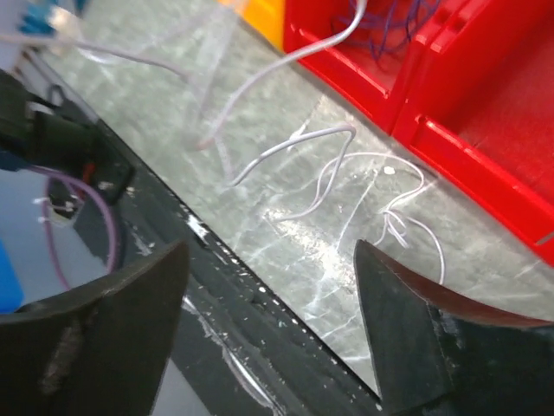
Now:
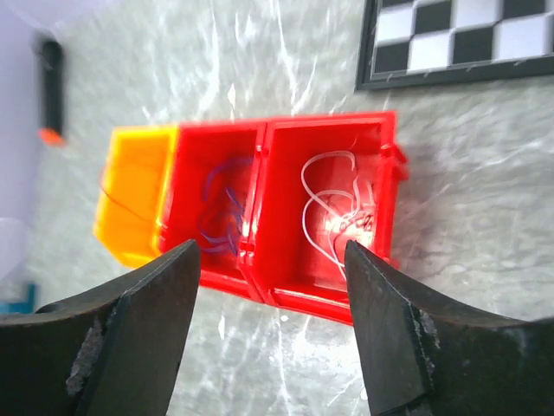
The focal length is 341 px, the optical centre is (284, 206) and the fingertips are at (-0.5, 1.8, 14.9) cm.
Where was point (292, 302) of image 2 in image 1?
[434, 150]
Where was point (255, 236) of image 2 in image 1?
[478, 5]
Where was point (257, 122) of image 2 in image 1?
out of view
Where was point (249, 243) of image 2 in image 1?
[458, 15]
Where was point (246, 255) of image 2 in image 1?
[439, 33]
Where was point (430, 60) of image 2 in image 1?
out of view
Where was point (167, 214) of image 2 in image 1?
out of view
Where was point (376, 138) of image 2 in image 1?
out of view
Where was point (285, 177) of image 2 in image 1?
out of view
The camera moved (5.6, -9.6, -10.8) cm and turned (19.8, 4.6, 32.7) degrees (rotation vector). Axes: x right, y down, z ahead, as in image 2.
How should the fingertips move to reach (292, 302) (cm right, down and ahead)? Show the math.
Match in image 1: (434, 150)
Lens distortion: small
With the camera's turn undone = (434, 150) rotated by (-19.8, -4.6, -32.7) degrees = (381, 202)
Parallax in y = 202 − 302 = -100 px
Pixels from centre = 202 − 206 = -4 px
Depth = (focal length × move down − pixels from centre × move ahead) / parallax = (341 × (-9.6) − (-4) × (-10.8)) / (-100) = (-3273.6 − 43.2) / (-100) = -3316.8 / (-100) = 33.2 cm
Right of the camera = (x − centre x) × depth / focal length = (292 − 284) × 33.2 / 341 = 0.8 cm
Down from the camera = (y − centre y) × depth / focal length = (302 − 206) × 33.2 / 341 = 9.3 cm
From the fingertips = (right, down, depth) − fingertips = (0.8, 9.3, 33.2) − (-0.5, 1.8, 14.9) = (1.3, 7.5, 18.3) cm
If I closed now, would that point be between the fingertips? no
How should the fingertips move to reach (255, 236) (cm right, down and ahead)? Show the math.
Match in image 1: (478, 5)
Lens distortion: small
With the camera's turn undone = (478, 5) rotated by (-19.8, -4.6, -32.7) degrees = (334, 89)
Parallax in y = 89 − 236 = -147 px
Pixels from centre = 89 − 206 = -117 px
Depth = (focal length × move down − pixels from centre × move ahead) / parallax = (341 × (-9.6) − (-117) × (-10.8)) / (-147) = (-3273.6 − 1263.6) / (-147) = -4537.2 / (-147) = 30.9 cm
Right of the camera = (x − centre x) × depth / focal length = (255 − 284) × 30.9 / 341 = -2.6 cm
Down from the camera = (y − centre y) × depth / focal length = (236 − 206) × 30.9 / 341 = 2.7 cm
From the fingertips = (right, down, depth) − fingertips = (-2.6, 2.7, 30.9) − (-0.5, 1.8, 14.9) = (-2.1, 0.9, 16.0) cm
If I closed now, would that point be between the fingertips? no
